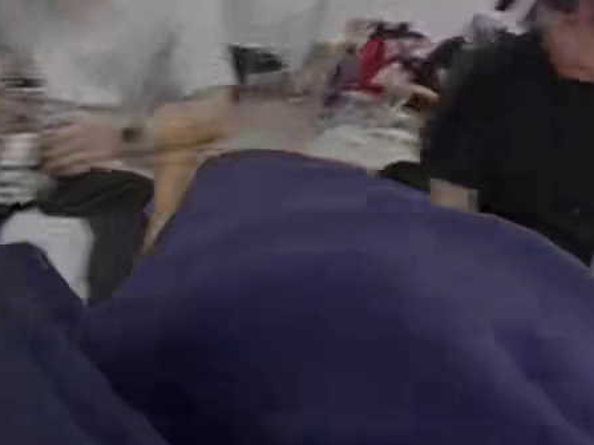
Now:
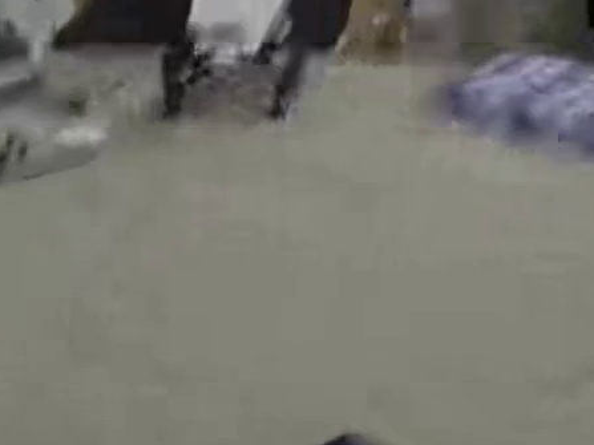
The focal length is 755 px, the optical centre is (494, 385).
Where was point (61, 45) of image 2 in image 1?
out of view
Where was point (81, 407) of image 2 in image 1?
out of view
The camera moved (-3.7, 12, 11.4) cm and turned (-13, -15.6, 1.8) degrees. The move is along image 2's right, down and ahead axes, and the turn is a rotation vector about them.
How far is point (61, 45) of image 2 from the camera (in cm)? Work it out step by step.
In image 1: out of view, so can't triangulate
Depth ≈ 97.4 cm
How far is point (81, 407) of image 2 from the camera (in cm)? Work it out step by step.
In image 1: out of view, so can't triangulate
Depth ≈ 36.2 cm
